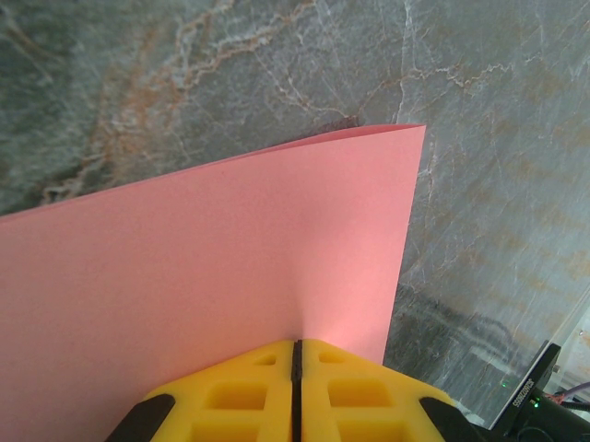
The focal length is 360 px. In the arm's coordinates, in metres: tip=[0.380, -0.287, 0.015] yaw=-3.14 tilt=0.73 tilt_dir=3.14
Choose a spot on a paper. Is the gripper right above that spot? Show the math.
Paper: pixel (140, 284)
Spot straight below the gripper: (292, 353)
Offset right in the picture ≈ -0.032 m
Offset up in the picture ≈ 0.039 m
Picture right, in the arm's axes = (cos(yaw), sin(yaw)) = (cos(-3.14), sin(-3.14)) = (-1.000, -0.002)
Picture up, in the arm's axes = (-sin(yaw), cos(yaw)) = (0.002, -1.000)
Move = offset right × picture right + offset up × picture up = -0.032 × (-1.000, -0.002) + 0.039 × (0.002, -1.000) = (0.032, -0.039) m
New position = tip + move = (0.380, -0.287) + (0.032, -0.039) = (0.412, -0.326) m
Distance to move = √(0.032² + (-0.039)²) = 0.050 m
Lined up (within 0.02 m)? 0.050 ≥ 0.02, so no
